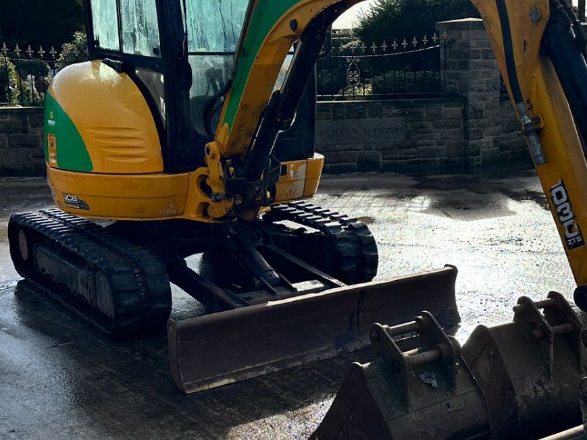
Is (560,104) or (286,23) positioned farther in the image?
(286,23)

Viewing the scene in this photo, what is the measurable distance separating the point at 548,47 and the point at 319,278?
2.80m

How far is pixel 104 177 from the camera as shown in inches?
238

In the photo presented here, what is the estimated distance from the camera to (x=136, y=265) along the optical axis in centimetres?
586

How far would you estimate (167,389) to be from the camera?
514cm

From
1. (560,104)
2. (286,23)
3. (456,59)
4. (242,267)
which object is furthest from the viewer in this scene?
(456,59)

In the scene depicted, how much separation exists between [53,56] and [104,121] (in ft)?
28.5

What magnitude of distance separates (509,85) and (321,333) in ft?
7.33

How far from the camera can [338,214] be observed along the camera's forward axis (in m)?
6.90

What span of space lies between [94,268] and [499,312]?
2.66 meters

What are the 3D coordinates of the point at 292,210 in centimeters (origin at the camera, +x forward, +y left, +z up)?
(702, 0, 7)

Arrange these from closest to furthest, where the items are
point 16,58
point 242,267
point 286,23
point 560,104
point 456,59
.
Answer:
point 560,104
point 286,23
point 242,267
point 456,59
point 16,58

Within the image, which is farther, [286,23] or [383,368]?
[286,23]

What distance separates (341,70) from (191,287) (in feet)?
25.7

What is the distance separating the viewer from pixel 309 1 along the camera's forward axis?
4.97m

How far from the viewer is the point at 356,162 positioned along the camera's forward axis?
12.7 m

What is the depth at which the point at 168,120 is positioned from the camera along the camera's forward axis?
19.4ft

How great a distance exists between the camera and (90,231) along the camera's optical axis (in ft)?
21.8

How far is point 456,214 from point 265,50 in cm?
472

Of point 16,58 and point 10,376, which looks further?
point 16,58

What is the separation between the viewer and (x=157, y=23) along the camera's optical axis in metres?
5.88

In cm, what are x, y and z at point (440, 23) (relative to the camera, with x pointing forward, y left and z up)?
(1273, -205, 274)

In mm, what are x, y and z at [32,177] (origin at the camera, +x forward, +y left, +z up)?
(13445, 3658, 607)
